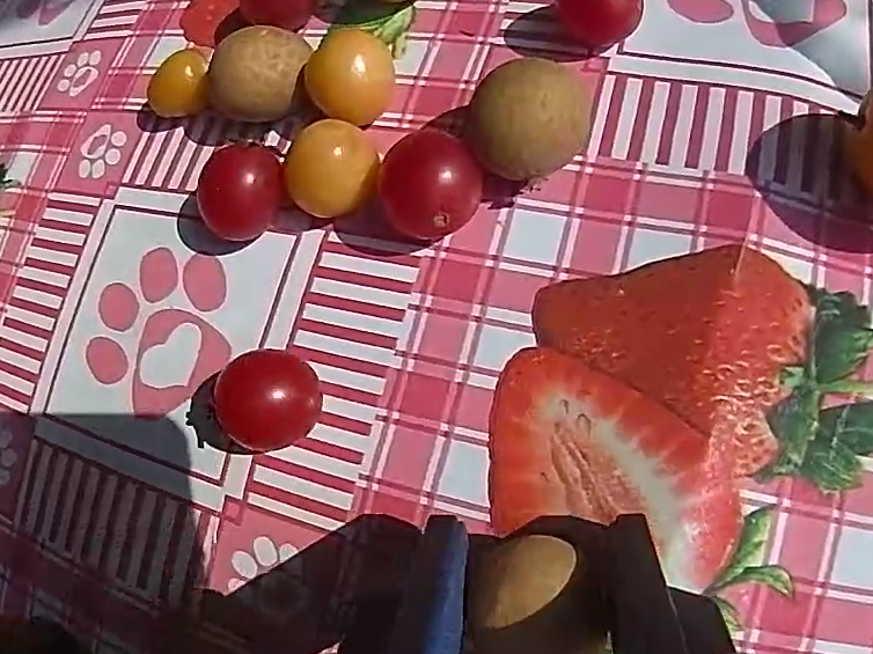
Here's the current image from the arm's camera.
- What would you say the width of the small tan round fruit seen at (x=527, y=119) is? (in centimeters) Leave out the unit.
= 2.6
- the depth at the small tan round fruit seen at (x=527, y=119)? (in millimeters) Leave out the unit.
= 137
